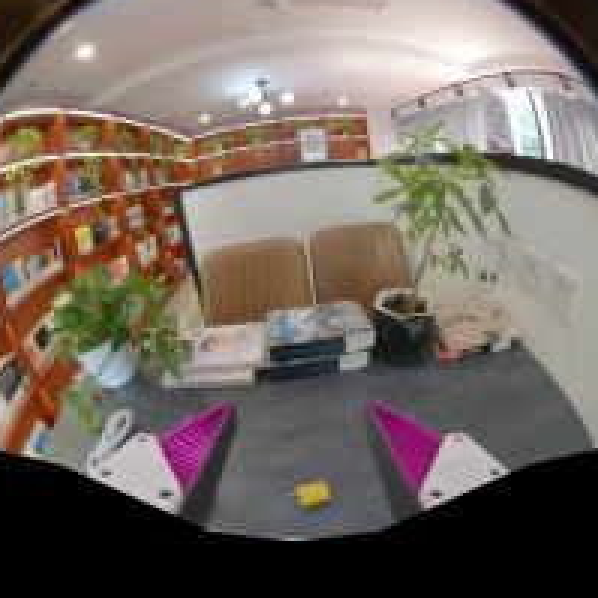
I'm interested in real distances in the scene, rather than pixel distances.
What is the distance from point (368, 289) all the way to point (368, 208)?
0.620m

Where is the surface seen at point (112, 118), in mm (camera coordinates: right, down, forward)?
(-1828, -1798, 1558)

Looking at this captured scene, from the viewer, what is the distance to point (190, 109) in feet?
8.494

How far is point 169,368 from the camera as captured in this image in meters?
0.471

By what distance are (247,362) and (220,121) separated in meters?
4.765

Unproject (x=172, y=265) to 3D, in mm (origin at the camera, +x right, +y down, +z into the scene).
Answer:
(-1679, -447, 3208)

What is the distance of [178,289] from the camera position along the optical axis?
341.6cm

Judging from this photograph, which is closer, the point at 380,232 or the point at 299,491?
the point at 299,491

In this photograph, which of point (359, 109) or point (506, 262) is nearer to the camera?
point (506, 262)

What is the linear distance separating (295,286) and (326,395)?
572 mm

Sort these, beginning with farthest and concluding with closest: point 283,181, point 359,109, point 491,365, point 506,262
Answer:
point 359,109 > point 283,181 > point 506,262 > point 491,365

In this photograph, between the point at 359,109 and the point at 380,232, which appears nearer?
the point at 380,232

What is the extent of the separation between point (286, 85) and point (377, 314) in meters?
3.343

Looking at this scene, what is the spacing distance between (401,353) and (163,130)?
4.042 m

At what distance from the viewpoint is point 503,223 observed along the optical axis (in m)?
0.332

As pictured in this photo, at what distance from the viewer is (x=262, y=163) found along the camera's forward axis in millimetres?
4242

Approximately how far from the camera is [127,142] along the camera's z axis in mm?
1937

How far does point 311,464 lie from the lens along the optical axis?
0.334m

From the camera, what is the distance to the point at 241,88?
89.64 inches

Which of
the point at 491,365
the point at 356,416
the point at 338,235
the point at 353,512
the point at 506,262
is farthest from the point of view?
the point at 338,235

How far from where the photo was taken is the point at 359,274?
108.5 centimetres

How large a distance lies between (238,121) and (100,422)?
15.916ft

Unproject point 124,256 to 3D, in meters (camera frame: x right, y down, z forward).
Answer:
(-1.747, -0.430, 2.194)
